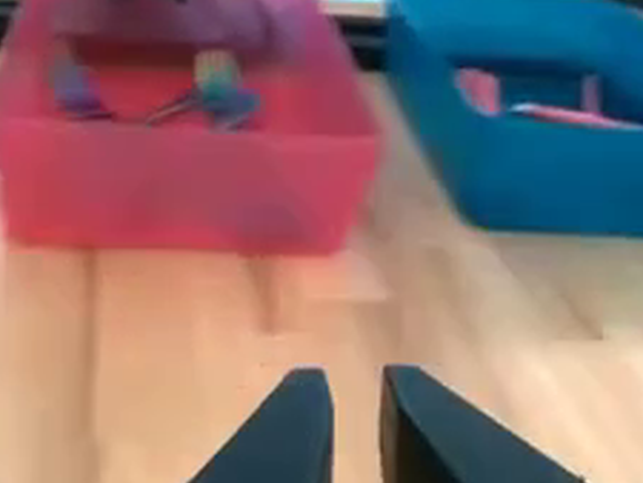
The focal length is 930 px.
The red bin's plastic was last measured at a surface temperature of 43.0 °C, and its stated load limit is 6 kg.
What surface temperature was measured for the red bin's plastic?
43.0 °C
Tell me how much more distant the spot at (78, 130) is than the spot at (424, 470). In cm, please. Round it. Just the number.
31
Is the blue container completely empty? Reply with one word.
No
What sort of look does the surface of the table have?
Light wood with plank-like patches
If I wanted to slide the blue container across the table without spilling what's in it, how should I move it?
Slowly, keeping it level
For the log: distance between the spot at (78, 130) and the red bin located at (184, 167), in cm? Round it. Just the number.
5
